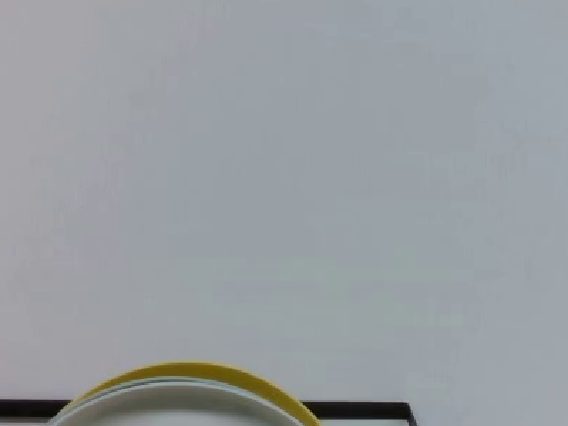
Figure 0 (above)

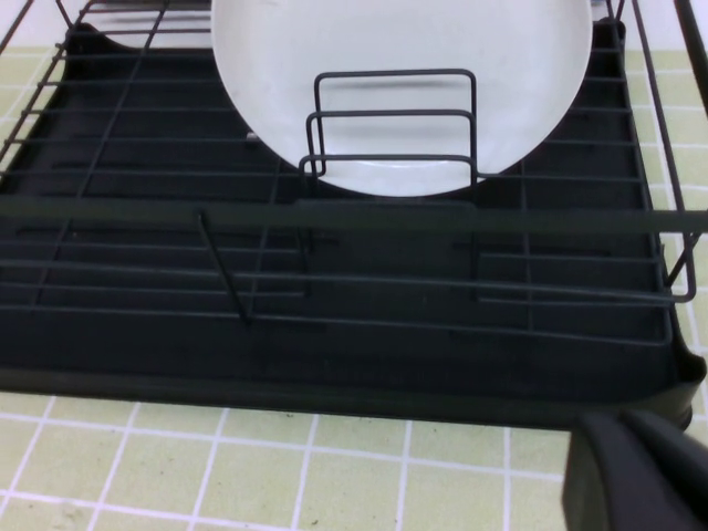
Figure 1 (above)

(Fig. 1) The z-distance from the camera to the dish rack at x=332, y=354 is 341 mm.
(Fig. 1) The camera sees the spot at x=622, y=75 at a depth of 420 mm.
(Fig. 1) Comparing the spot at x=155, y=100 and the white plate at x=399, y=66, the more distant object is the spot at x=155, y=100.
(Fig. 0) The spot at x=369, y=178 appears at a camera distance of 531 mm.
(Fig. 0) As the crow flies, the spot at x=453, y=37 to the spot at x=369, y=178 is 97 mm.
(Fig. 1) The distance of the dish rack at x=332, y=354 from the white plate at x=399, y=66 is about 154 mm.
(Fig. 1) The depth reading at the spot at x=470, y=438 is 319 mm.
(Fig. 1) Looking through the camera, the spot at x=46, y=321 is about 363 mm away.
